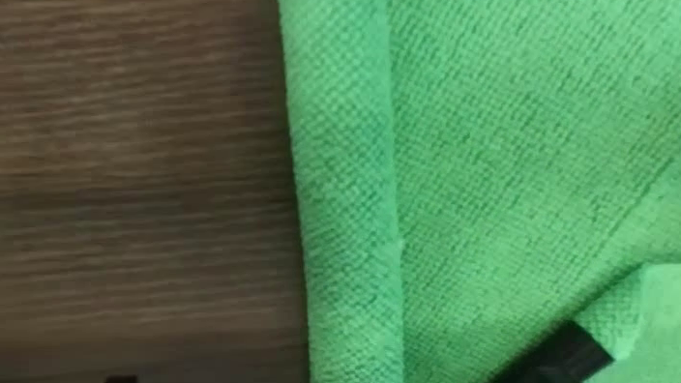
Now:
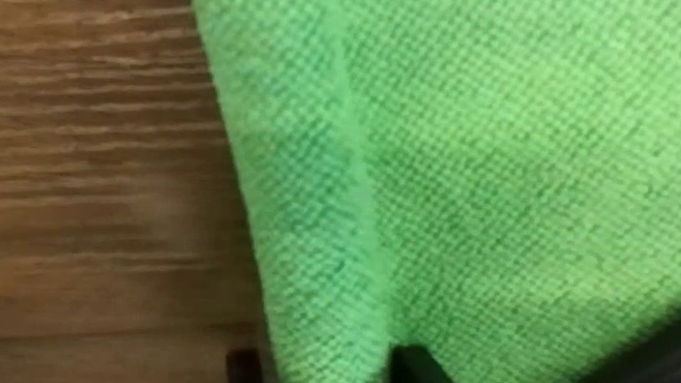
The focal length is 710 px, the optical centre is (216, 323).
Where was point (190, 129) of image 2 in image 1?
[178, 219]
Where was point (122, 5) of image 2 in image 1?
[125, 136]
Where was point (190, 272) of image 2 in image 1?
[183, 320]
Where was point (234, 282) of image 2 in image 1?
[217, 326]
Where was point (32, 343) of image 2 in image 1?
[63, 380]
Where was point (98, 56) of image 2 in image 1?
[107, 171]
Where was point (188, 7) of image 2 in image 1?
[172, 135]
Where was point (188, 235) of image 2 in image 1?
[180, 294]
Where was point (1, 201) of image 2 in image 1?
[36, 277]
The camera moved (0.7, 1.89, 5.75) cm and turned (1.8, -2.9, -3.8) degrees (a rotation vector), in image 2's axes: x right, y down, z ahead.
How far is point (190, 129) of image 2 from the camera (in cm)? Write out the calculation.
In image 1: (178, 219)
Lens distortion: small
Without the rotation = (178, 219) rotated by (-1.8, 2.9, 3.8) degrees = (220, 241)
Shift in y = 241 - 129 = 112 px
Pixels from centre = 241 - 323 = -82 px
Depth = (focal length · move down - pixels from centre · move ahead) / shift = (710 · 1.89 - (-82) · 5.75) / 112 = (1341.9 - (-471.5)) / 112 = 1813.4 / 112 = 16.2 cm
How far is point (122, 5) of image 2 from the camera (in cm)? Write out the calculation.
In image 1: (125, 136)
Lens distortion: small
Without the rotation = (125, 136) rotated by (-1.8, 2.9, 3.8) degrees = (174, 156)
Shift in y = 156 - 5 = 151 px
Pixels from centre = 156 - 323 = -167 px
Depth = (focal length · move down - pixels from centre · move ahead) / shift = (710 · 1.89 - (-167) · 5.75) / 151 = (1341.9 - (-960.25)) / 151 = 2302.15 / 151 = 15.2 cm
